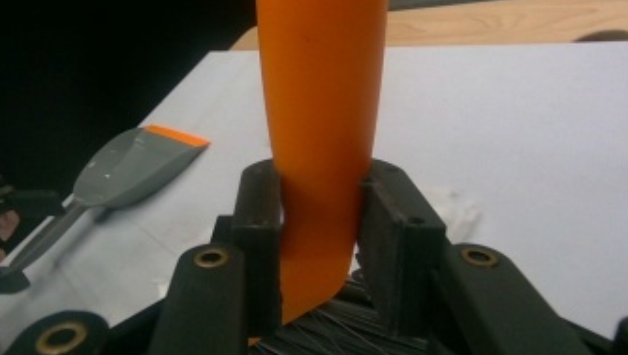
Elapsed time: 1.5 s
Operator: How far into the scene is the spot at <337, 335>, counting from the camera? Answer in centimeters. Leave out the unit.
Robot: 24.9
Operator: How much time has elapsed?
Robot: The elapsed time is 1.5 s.
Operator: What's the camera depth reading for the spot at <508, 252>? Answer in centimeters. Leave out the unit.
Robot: 24.1
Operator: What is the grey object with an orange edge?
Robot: A dustpan
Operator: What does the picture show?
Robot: A black gripper holds an orange handle above dark bristles, with a grey dustpan lying on a white surface to the left.
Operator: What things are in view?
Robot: Gripper, orange-handled brush, grey dustpan, white surface
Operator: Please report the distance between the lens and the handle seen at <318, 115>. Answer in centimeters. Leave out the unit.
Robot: 8.5
